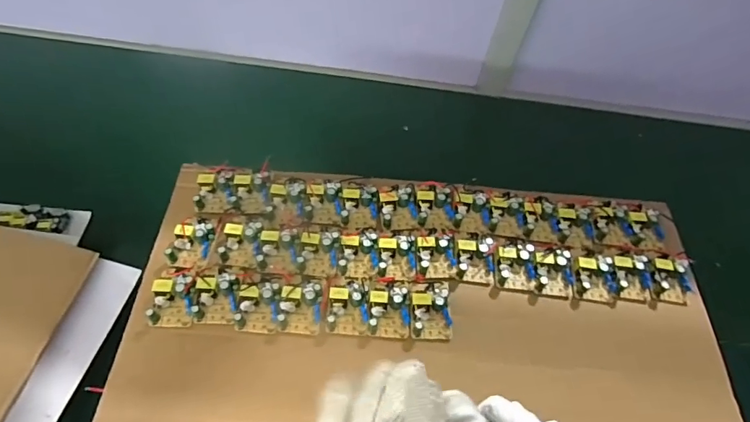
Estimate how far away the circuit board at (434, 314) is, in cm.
39.8
